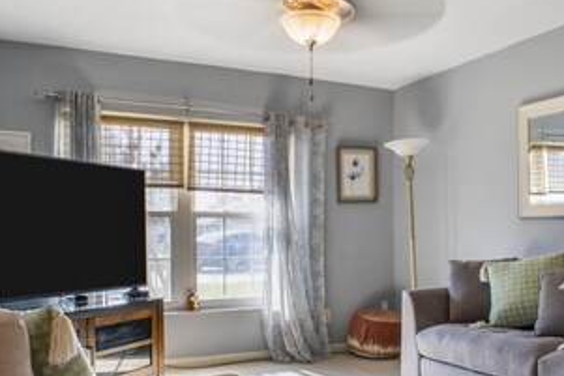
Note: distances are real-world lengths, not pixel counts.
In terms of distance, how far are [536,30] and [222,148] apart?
2491 millimetres

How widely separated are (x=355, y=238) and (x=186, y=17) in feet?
8.05

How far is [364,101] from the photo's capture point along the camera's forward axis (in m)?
5.43

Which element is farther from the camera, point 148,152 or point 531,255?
point 148,152

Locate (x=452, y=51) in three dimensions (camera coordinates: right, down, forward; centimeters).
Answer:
(126, -100, 437)

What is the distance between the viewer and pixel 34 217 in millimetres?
3580

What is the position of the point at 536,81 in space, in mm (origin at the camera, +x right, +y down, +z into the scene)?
(1736, -719, 3967)

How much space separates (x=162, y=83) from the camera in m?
4.73

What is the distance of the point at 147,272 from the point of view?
433 cm

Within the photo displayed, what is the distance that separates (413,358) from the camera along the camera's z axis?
3.64 metres

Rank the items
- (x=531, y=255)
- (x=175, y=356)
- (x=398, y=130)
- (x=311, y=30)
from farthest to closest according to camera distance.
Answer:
(x=398, y=130), (x=175, y=356), (x=531, y=255), (x=311, y=30)

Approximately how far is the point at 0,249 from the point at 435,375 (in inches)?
102

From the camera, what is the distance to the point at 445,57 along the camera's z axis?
4511 millimetres

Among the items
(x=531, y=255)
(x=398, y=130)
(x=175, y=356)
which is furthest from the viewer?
(x=398, y=130)

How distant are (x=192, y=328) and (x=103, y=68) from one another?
81.7 inches

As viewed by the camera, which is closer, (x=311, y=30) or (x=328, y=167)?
(x=311, y=30)

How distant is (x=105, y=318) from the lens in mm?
3588

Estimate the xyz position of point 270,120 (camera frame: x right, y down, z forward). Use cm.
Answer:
(-8, -54, 493)

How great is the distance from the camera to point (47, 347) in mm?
1459

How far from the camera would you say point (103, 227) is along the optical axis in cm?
398

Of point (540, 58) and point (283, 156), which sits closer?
point (540, 58)

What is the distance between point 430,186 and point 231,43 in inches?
78.9

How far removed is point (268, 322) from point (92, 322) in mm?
1676
